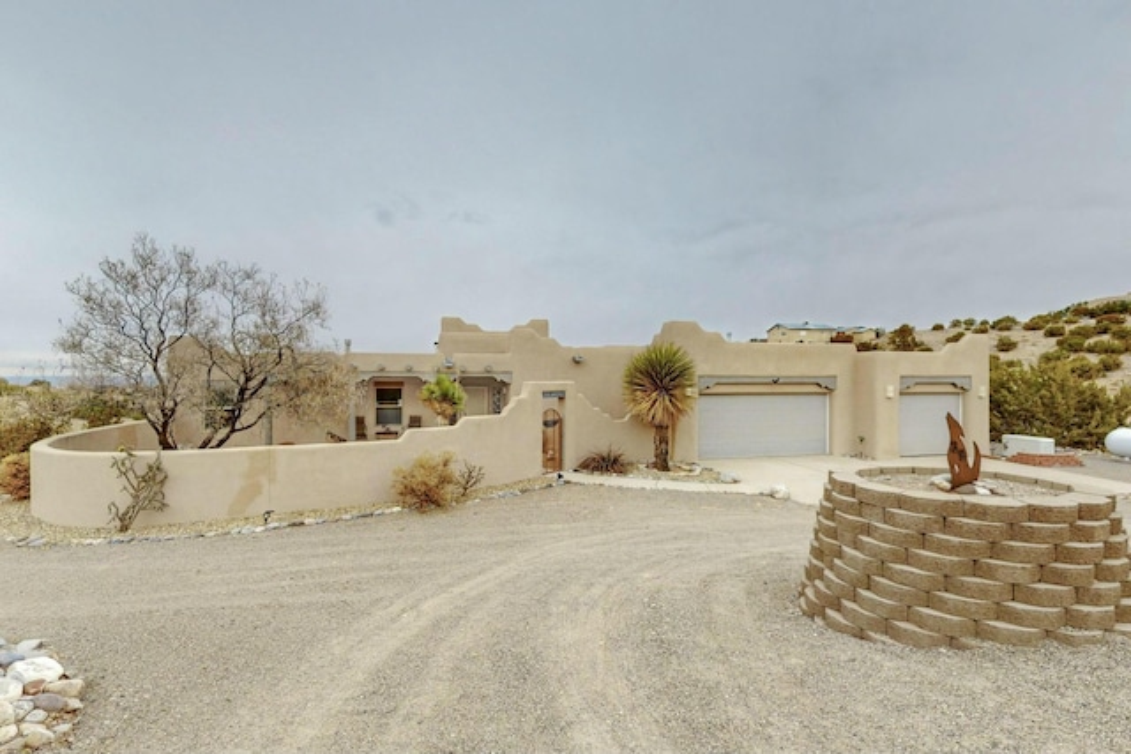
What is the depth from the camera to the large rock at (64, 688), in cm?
410.9
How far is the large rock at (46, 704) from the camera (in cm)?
390.4
